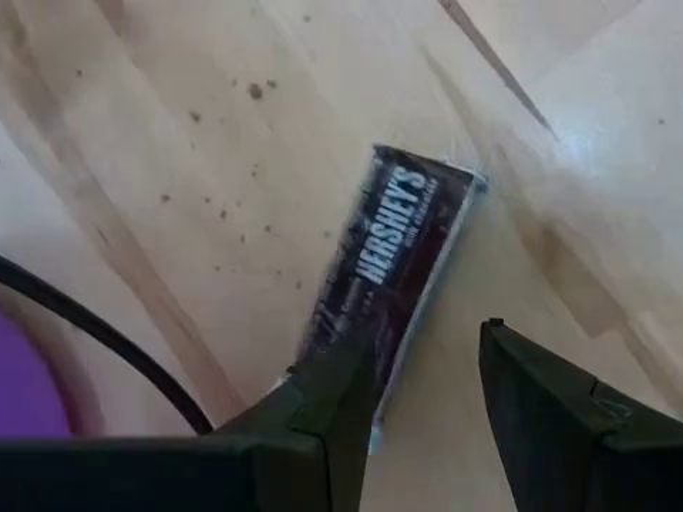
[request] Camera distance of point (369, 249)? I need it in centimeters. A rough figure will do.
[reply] Around 12 centimeters.
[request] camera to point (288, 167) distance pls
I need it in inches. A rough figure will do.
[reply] 6 inches, roughly.
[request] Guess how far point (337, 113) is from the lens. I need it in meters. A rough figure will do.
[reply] I'd estimate 0.13 meters.
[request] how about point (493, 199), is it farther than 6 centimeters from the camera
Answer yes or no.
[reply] yes
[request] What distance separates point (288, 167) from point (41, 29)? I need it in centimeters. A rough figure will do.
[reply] Estimated: 10 centimeters.
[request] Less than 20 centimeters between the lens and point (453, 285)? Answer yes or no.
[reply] yes
